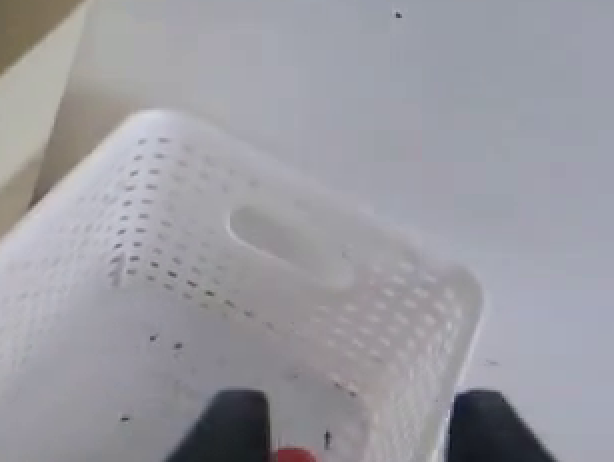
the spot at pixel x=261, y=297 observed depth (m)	0.39
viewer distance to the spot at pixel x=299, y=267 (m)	0.38
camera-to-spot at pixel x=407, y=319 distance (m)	0.37
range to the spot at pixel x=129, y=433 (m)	0.37
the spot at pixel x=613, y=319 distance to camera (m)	0.36
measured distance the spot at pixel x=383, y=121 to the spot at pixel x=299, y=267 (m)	0.07
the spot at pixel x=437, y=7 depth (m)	0.31
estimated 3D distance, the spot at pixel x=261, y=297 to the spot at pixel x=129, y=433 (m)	0.07
